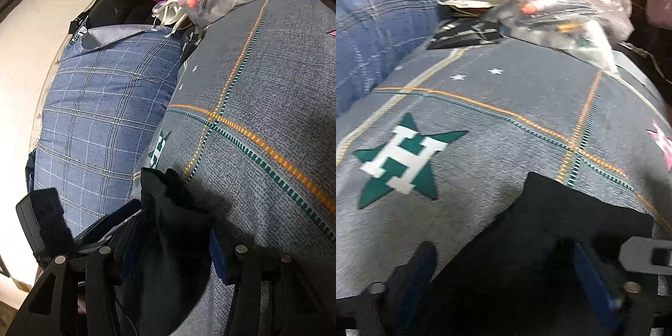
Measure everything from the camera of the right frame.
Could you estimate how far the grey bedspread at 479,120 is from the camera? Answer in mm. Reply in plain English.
From where the picture was taken, the grey bedspread at 479,120 is about 202 mm away.

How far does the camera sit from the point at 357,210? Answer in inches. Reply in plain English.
From the viewpoint of this photo, the point at 357,210 is 5.4 in away.

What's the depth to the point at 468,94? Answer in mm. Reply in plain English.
The point at 468,94 is at a depth of 226 mm.

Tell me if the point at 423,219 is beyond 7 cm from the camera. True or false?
True

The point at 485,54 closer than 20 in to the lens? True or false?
True

